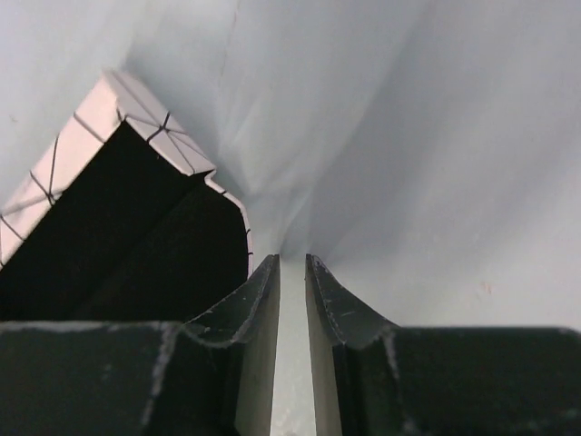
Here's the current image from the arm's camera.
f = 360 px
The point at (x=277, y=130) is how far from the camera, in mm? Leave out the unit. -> 142
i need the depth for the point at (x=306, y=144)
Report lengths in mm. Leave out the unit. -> 140
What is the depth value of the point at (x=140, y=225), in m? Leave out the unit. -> 0.157
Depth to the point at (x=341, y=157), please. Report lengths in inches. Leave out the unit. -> 5.4
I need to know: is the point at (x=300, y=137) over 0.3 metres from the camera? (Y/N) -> N
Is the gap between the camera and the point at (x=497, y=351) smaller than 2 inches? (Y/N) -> Y
